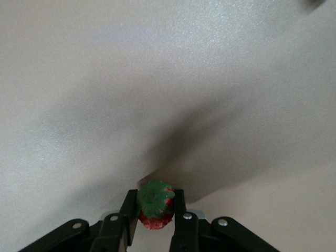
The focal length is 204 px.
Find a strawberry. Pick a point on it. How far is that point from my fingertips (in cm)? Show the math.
Where the fingertips would meet: at (156, 200), depth ≈ 16.4 cm
Strawberry: at (155, 210), depth ≈ 13.1 cm
Forward = object depth − fingertip depth = 13.1 − 16.4 = -3.3 cm
Right of the fingertips ≈ 0.2 cm
Down from the fingertips ≈ -0.6 cm
Straight-line distance = √(forward² + right² + down²) = √((-3.3)² + 0.2² + (-0.6)²) = 3.4 cm
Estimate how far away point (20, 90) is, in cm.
14.1
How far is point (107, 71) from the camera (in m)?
0.134
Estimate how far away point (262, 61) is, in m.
0.127
